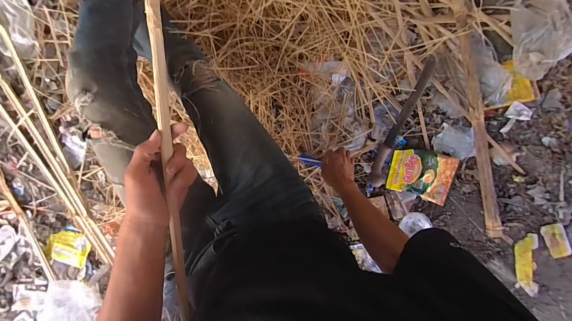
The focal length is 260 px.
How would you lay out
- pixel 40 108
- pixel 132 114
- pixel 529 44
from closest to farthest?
1. pixel 132 114
2. pixel 529 44
3. pixel 40 108

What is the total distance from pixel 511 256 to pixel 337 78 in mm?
702

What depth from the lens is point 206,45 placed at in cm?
83.5

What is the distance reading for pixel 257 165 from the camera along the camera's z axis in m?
0.542

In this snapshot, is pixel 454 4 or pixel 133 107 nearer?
pixel 133 107

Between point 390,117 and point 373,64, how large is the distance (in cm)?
16.8

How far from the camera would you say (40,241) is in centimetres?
88.3

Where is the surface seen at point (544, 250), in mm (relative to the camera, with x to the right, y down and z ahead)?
(721, 250, 738)

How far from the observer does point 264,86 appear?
0.834 m

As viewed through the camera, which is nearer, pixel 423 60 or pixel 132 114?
pixel 132 114

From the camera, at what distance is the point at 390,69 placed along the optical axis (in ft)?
2.606

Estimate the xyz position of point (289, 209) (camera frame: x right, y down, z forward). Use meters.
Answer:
(0.007, 0.097, 0.524)

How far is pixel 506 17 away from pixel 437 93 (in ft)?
0.866

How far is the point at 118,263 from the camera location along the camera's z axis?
35.3cm

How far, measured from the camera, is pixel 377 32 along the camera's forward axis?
2.653 ft

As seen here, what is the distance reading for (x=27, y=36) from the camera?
33.89 inches

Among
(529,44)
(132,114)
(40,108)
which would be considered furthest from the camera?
(40,108)

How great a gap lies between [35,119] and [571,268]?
5.466 ft

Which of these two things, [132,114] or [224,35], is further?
[224,35]

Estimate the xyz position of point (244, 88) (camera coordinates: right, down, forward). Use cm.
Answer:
(-13.0, -22.8, 83.9)

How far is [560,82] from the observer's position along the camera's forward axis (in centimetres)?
72.6

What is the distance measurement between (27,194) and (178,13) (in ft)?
2.562

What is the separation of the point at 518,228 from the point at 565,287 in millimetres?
187
